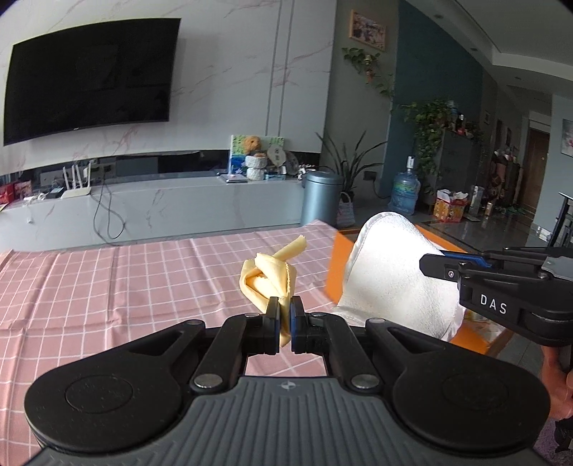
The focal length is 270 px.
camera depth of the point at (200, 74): 143 centimeters
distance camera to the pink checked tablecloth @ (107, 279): 41 centimeters
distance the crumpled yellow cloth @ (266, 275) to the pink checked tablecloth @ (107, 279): 42 centimeters
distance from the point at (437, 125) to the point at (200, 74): 229 centimeters
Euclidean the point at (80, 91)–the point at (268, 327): 177 centimeters
